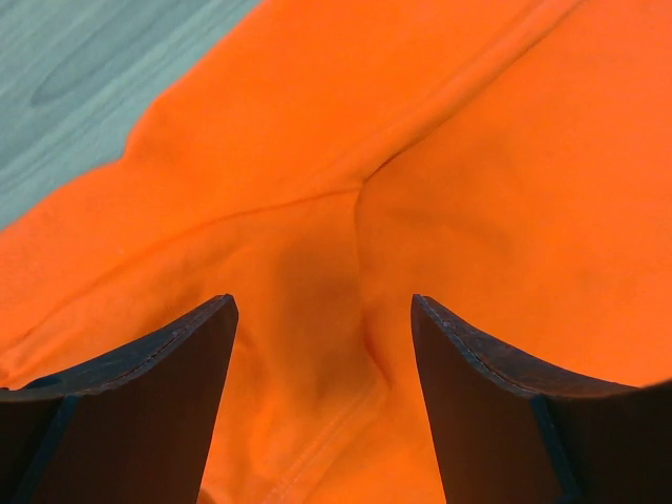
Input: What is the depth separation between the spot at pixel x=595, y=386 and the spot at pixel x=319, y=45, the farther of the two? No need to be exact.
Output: 12 centimetres farther.
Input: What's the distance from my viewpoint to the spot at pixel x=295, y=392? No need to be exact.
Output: About 21 centimetres.
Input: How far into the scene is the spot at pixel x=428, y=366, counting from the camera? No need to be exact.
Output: Roughly 12 centimetres.
